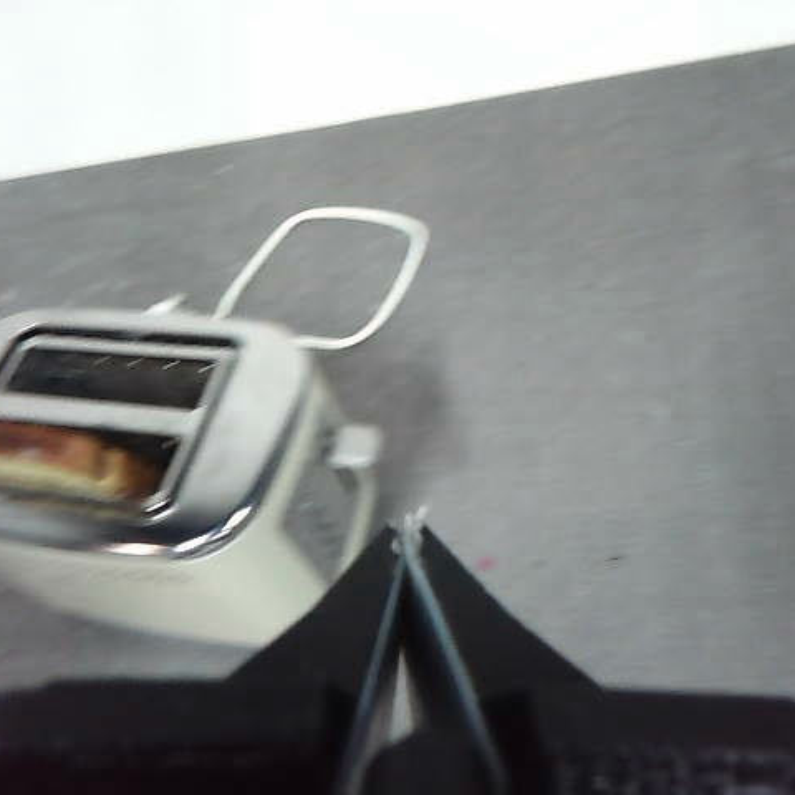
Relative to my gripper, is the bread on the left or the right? Left, judging by the image.
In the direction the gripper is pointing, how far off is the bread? The bread: 0.226 m.
